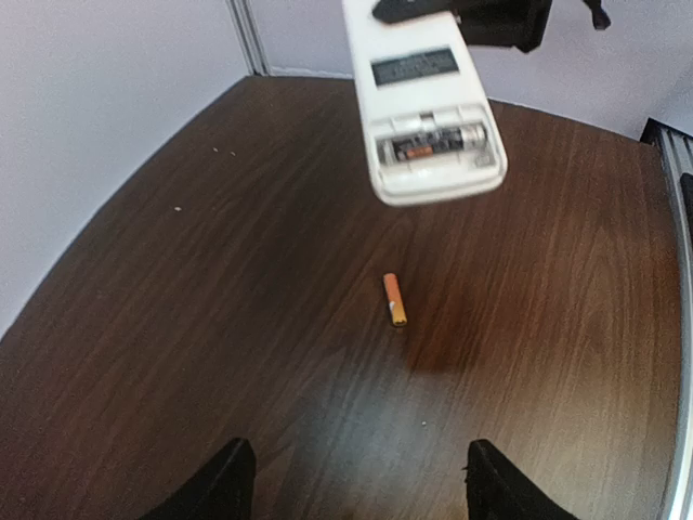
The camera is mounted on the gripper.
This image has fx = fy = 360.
<question>Could you work out how far sideways the hand needs to shift to line up with the orange battery located at (x=391, y=284)?</question>
<answer>Right by 2.5cm.</answer>
<question>After going 10cm forward, am I still short of the orange battery located at (x=391, y=284)?</question>
<answer>Yes.</answer>
